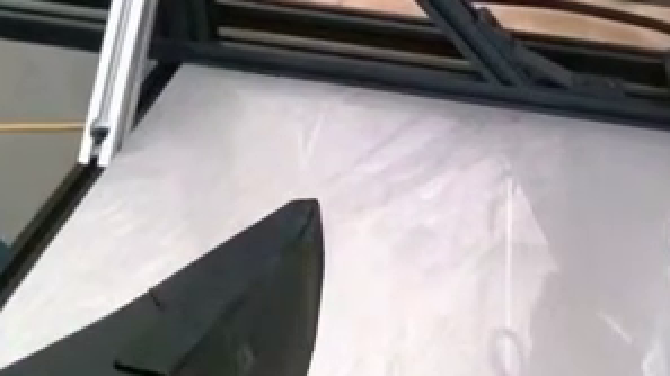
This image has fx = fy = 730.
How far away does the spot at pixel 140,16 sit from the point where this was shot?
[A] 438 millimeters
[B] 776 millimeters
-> A
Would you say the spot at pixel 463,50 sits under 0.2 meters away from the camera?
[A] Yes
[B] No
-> B
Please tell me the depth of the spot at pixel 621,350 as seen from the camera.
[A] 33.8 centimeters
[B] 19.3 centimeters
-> A
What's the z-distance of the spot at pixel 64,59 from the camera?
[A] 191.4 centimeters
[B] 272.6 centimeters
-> A
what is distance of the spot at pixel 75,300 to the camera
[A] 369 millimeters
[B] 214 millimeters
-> A
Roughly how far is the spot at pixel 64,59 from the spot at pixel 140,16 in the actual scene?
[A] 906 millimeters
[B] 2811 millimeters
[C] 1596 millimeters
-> C
